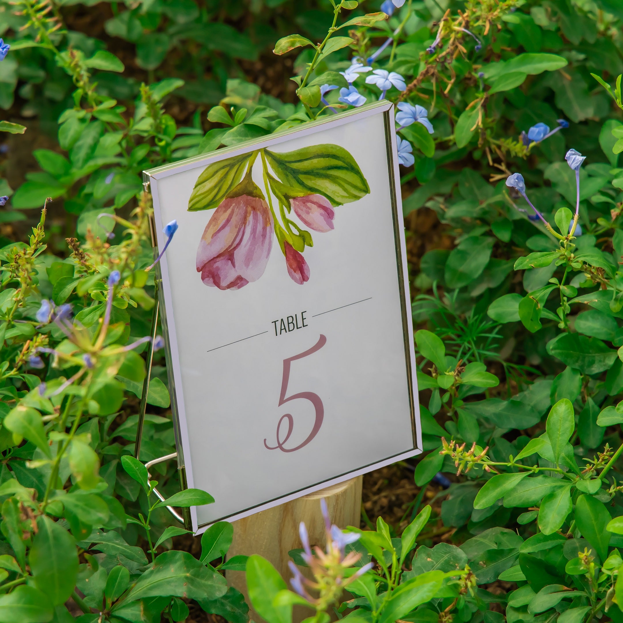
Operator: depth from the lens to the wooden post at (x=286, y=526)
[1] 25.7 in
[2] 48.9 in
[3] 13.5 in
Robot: 1
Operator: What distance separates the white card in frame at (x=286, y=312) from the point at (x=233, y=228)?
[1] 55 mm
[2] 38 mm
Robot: 1
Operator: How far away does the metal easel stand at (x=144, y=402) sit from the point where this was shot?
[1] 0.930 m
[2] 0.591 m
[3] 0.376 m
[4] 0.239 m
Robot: 2
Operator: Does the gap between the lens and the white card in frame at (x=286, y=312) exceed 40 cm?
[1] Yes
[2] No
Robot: 1
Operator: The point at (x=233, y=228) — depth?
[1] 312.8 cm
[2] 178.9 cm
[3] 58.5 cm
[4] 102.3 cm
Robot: 3
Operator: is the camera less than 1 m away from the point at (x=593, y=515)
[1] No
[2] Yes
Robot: 2
